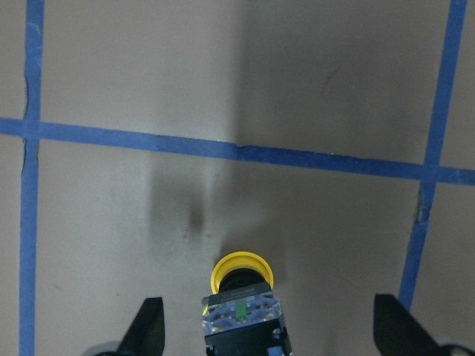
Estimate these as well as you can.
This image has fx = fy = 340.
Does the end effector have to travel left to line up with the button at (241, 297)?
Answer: yes
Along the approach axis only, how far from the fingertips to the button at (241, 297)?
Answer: It's 8 millimetres.
